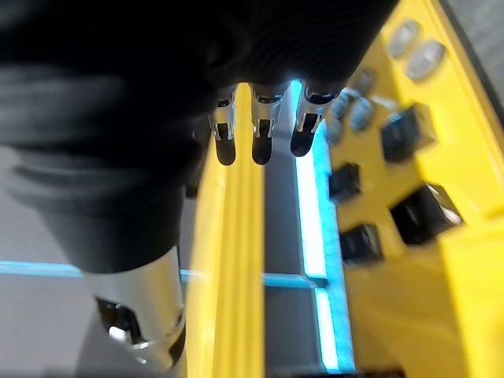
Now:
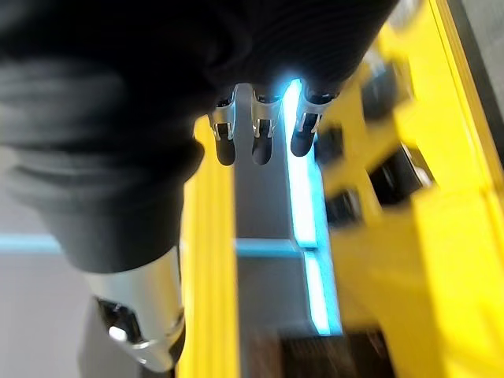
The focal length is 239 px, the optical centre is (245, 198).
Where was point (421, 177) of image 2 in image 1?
[451, 217]
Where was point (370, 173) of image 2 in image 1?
[392, 212]
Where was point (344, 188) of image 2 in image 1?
[362, 225]
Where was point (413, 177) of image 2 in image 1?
[441, 217]
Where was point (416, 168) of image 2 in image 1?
[444, 208]
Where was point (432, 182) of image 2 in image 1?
[463, 221]
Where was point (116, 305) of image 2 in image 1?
on the gripper
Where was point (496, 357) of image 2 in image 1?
out of view
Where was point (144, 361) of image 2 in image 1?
on the gripper
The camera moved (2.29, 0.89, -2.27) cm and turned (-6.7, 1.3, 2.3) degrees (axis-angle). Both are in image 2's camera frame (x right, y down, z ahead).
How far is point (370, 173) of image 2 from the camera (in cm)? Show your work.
Match in image 1: (392, 212)
Lens distortion: small
Without the rotation = (392, 212) rotated by (6.7, -1.3, -2.3) degrees = (385, 178)
Disparity in x = 385 - 370 = 15 px
Pixels from centre = 385 - 245 = 140 px
Depth = (focal length · move right - pixels from centre · move ahead) / disparity = (239 · 2.29 - 140 · (-2.27)) / 15 = (547.31 - (-317.8)) / 15 = 865.11 / 15 = 57.7 cm
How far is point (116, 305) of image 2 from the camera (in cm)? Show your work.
Match in image 1: it moves with the camera, so can't triangulate
Depth ≈ 8.4 cm
